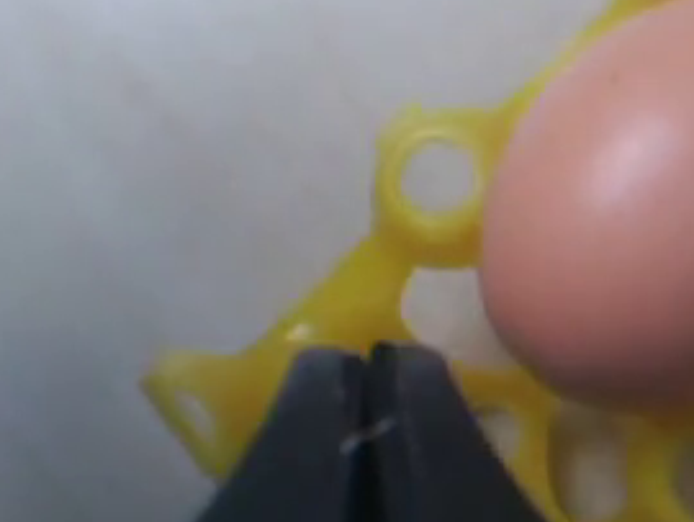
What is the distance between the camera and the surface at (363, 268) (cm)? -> 17.8
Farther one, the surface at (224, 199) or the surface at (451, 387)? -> surface at (224, 199)
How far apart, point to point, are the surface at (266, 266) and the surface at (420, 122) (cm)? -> 5.2
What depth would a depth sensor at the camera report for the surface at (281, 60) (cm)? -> 21.7
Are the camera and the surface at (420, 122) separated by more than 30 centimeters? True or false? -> false
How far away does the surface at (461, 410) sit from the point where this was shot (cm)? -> 10.5
